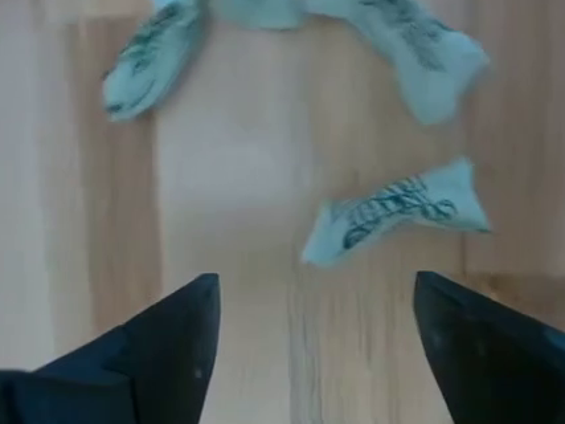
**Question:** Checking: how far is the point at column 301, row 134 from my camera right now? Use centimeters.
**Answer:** approx. 13.6 cm

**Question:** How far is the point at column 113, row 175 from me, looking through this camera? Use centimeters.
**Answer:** approx. 14.6 cm

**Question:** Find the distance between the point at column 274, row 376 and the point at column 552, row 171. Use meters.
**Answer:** approx. 0.109 m

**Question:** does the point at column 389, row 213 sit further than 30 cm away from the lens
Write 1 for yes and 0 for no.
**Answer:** 0

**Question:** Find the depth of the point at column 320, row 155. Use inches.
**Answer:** approx. 5.3 in

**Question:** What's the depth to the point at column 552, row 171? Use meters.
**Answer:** approx. 0.127 m

